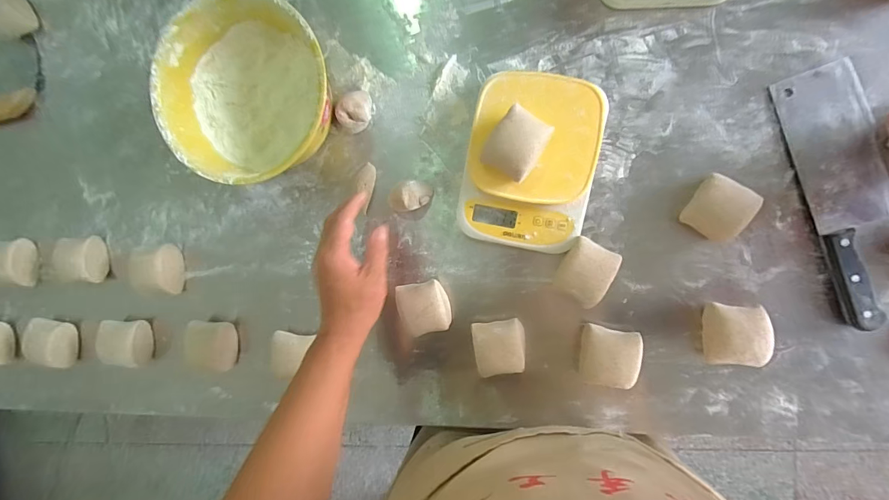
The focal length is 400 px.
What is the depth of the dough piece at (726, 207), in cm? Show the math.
Edge pixels: (739, 183), (702, 236)
Physical span: about 7.1 cm
Span in pixels = sqrt((739 - 702)^2 + (236 - 183)^2) = 65 px
Depth = focal length * physical span / span in pixels = 400 * 7.1 / 65 = 43.7 cm
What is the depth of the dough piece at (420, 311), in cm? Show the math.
Edge pixels: (406, 284), (420, 336)
Physical span: about 6.8 cm
Span in pixels = sqrt((420 - 406)^2 + (336 - 284)^2) = 54 px
Depth = focal length * physical span / span in pixels = 400 * 6.8 / 54 = 50.4 cm
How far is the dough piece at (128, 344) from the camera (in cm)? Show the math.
Edge pixels: (94, 343), (154, 343)
Physical span: about 8.5 cm
Span in pixels = 154 - 94 = 60 px
Depth = focal length * physical span / span in pixels = 400 * 8.5 / 60 = 56.7 cm
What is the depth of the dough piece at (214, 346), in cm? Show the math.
Edge pixels: (183, 346), (239, 346)
Physical span: about 7.7 cm
Span in pixels = 239 - 183 = 56 px
Depth = focal length * physical span / span in pixels = 400 * 7.7 / 56 = 55.0 cm
